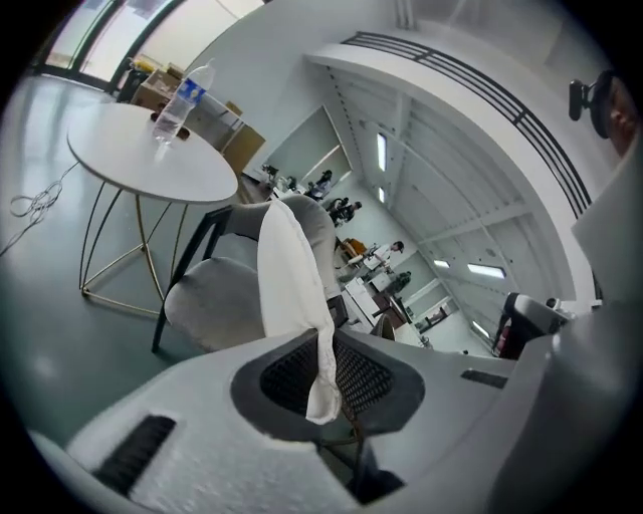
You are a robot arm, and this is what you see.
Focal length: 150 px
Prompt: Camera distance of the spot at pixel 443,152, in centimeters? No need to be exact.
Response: 162cm

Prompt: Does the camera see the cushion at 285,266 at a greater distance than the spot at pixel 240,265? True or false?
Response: false

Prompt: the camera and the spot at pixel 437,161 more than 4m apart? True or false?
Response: false

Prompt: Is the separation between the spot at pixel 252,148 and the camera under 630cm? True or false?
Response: true

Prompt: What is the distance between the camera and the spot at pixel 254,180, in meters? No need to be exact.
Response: 3.45m

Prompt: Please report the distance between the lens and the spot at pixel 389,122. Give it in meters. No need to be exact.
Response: 2.11m

